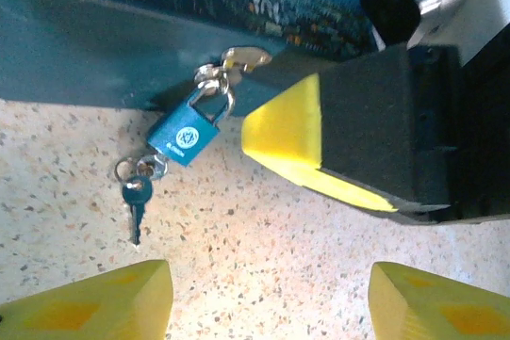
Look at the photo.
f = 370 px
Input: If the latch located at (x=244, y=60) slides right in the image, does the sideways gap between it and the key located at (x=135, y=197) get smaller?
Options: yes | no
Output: no
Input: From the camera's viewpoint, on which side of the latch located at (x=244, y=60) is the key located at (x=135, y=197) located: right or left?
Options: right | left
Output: left
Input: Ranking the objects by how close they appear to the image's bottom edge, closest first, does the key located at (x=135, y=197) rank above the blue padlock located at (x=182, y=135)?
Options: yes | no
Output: yes
